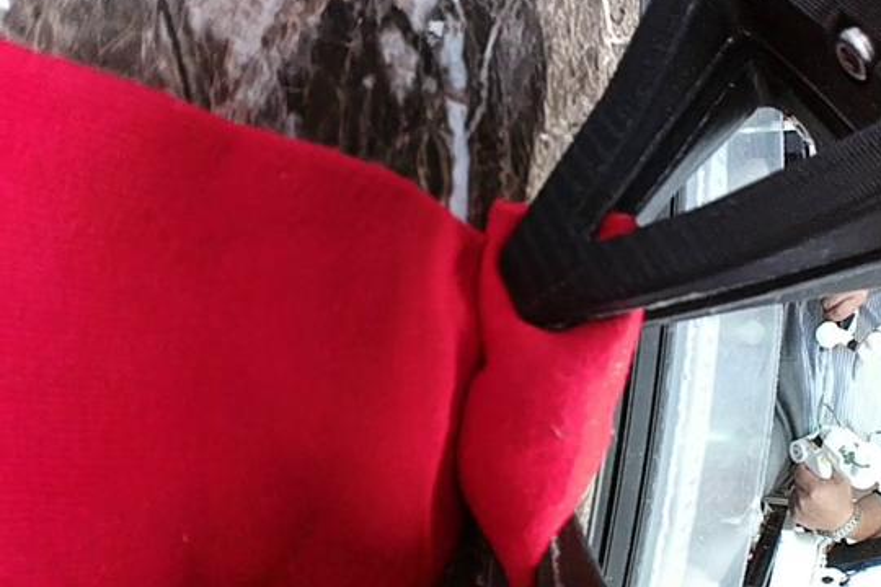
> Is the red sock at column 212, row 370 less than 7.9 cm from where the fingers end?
Yes
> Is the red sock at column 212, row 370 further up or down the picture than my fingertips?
Up
